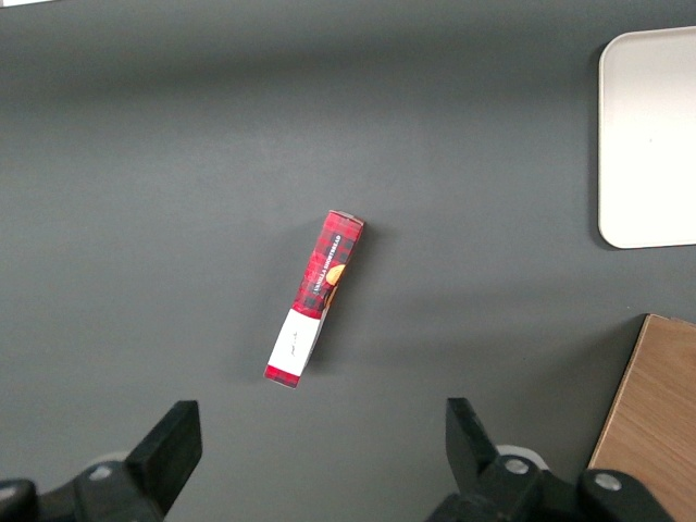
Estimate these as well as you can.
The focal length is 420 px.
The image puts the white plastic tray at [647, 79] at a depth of 52 cm.
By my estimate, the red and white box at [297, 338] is 49 cm from the camera.
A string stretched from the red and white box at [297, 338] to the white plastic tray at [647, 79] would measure 53 cm.
